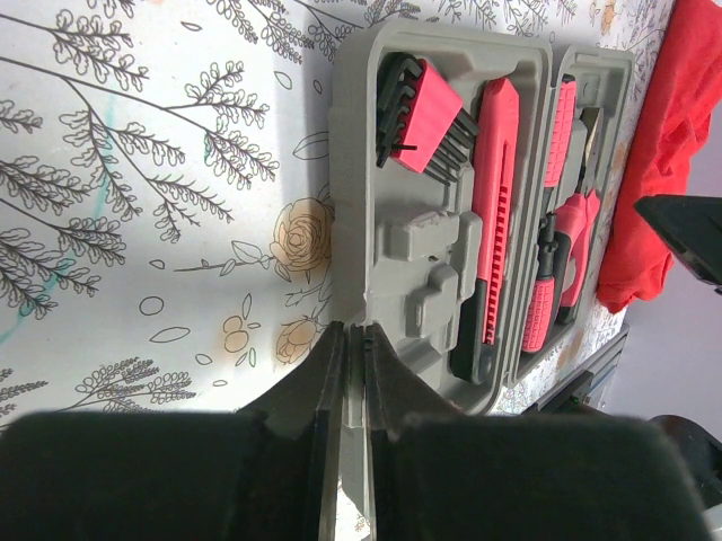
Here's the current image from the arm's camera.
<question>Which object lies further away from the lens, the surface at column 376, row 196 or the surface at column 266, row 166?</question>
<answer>The surface at column 376, row 196</answer>
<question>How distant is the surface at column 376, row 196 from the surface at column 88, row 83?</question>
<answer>About 9.8 cm</answer>
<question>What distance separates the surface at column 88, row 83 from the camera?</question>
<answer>About 9.4 cm</answer>
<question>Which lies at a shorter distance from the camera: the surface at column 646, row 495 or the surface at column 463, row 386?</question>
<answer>The surface at column 646, row 495</answer>
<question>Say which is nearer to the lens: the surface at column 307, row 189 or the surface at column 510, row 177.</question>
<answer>The surface at column 307, row 189</answer>
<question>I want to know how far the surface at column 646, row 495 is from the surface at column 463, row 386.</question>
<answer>About 23.3 cm</answer>
